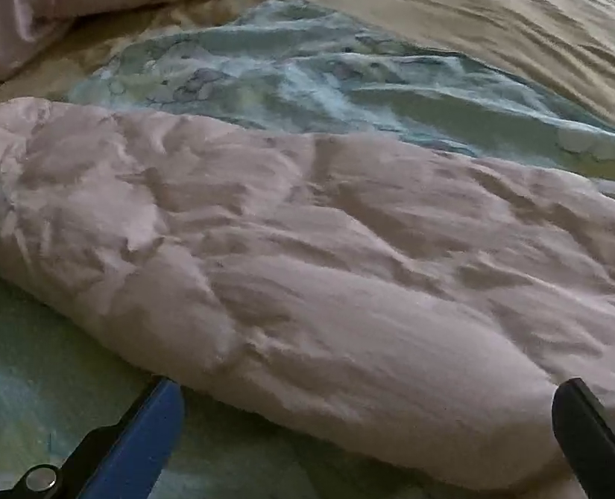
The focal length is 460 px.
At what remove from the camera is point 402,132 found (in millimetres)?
305

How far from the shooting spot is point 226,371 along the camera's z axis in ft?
0.524

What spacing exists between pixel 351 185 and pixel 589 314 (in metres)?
0.129

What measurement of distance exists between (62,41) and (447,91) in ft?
1.513

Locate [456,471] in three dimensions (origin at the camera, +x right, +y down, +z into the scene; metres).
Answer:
(0.050, 0.078, 0.140)

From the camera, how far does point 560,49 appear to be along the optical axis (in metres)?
0.392

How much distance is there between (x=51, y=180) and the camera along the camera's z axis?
0.788 feet

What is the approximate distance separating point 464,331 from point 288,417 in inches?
2.74

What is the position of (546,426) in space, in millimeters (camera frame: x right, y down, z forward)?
(79, 61, 131)

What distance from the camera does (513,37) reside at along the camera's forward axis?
404 mm

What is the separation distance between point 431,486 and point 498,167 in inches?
6.48

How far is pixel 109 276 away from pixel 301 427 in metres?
0.108

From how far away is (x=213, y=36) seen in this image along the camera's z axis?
0.402 m

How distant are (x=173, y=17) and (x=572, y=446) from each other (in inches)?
21.30

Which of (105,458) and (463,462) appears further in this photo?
(463,462)

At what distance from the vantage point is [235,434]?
16.8 cm

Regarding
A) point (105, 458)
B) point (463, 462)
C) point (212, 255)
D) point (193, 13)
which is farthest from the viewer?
point (193, 13)

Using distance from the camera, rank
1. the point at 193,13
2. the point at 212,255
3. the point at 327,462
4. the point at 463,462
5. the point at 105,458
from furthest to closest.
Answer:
the point at 193,13 → the point at 212,255 → the point at 327,462 → the point at 463,462 → the point at 105,458

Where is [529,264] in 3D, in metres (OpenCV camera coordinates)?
(0.096, 0.006, 0.183)

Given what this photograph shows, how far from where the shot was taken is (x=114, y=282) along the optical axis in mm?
189

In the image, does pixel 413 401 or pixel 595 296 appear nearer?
pixel 413 401

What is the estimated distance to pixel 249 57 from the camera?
0.379 meters

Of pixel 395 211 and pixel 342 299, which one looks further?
pixel 395 211
